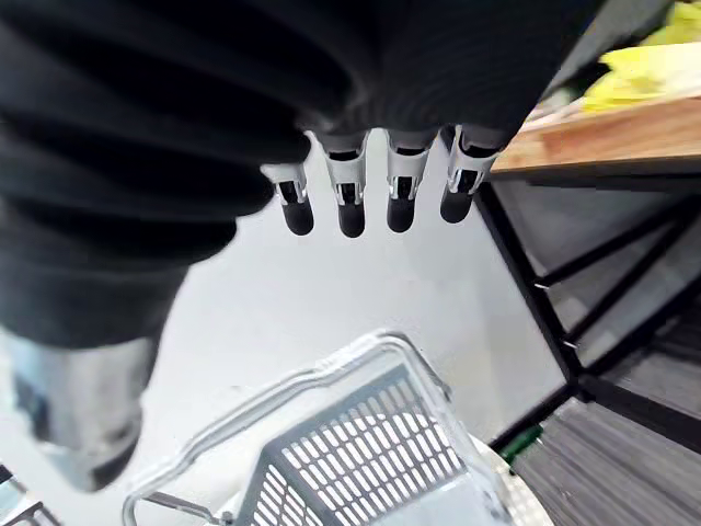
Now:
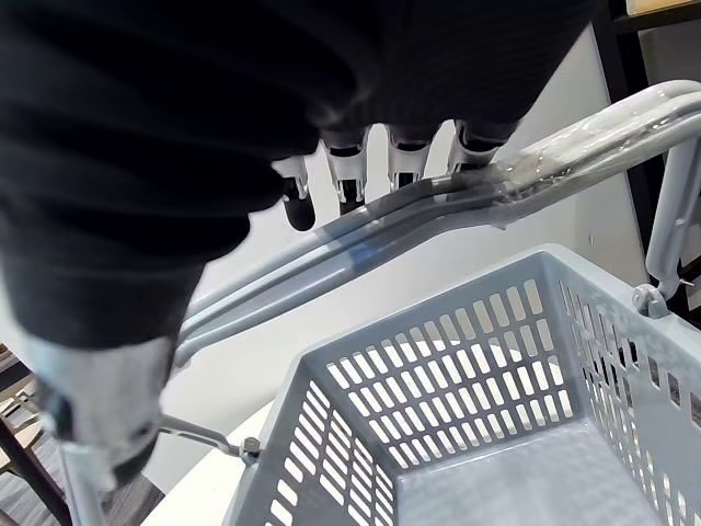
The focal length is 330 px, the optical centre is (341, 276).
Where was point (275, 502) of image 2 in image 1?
out of view
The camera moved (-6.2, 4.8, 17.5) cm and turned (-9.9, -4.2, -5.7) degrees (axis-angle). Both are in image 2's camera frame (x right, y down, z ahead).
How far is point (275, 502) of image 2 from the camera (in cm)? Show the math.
Same point in image 1: out of view, so can't triangulate
Depth by eye ≈ 22.5 cm
